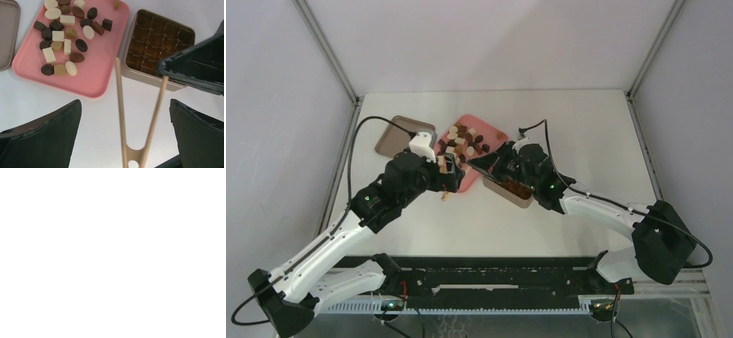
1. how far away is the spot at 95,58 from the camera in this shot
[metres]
0.404
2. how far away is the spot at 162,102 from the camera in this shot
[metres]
0.410
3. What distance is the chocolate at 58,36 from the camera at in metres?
0.383
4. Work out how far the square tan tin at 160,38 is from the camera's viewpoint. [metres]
0.407
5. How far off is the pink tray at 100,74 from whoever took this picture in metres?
0.395
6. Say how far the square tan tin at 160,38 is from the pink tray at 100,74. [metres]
0.192
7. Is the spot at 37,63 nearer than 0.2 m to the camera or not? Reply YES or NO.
NO
